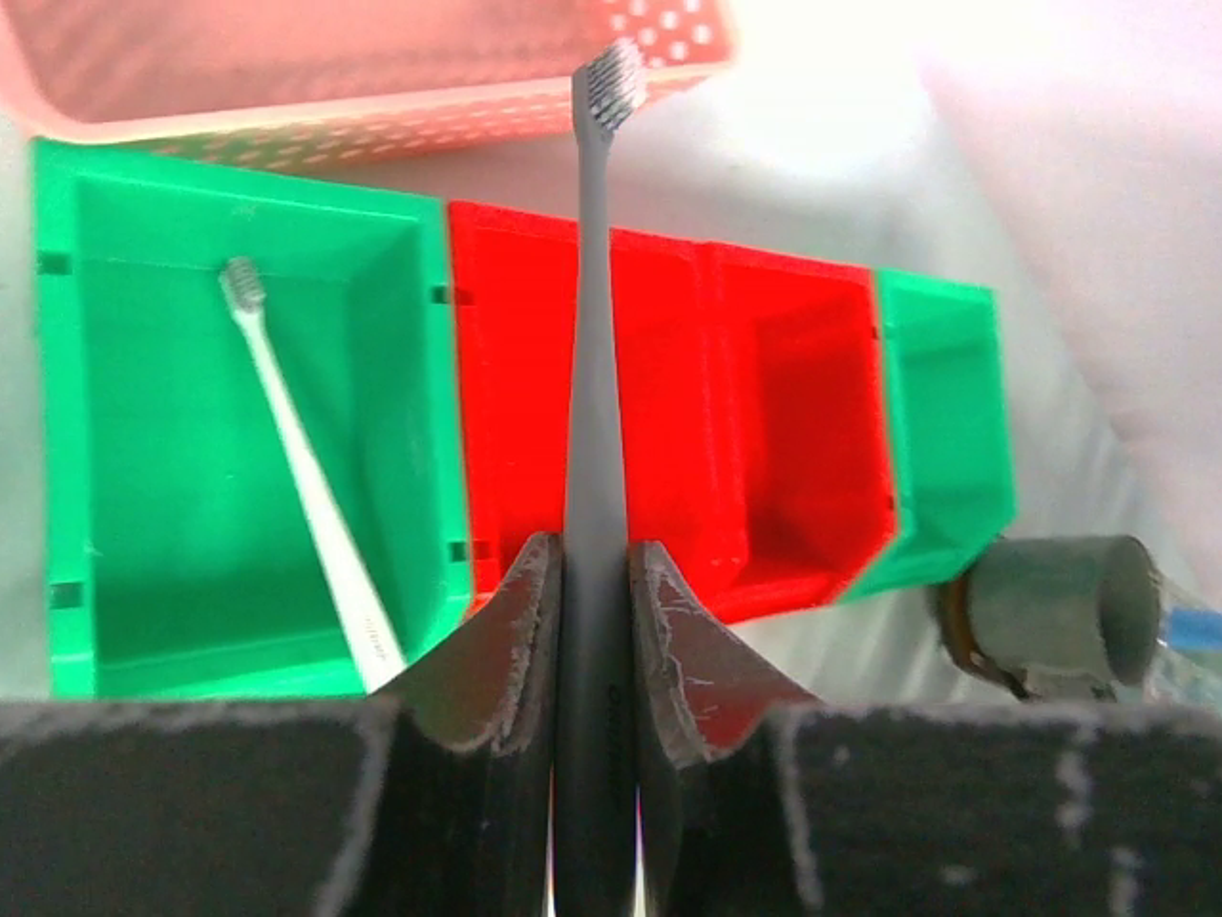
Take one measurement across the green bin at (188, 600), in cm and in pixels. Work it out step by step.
True span ≈ 11.8 cm
Edge pixels: (45, 422), (457, 410)
Span in pixels = √((457 − 45)² + (422 − 410)²) = 412 px
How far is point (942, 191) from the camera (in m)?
0.626
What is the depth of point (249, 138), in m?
0.259
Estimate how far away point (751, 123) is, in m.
0.506
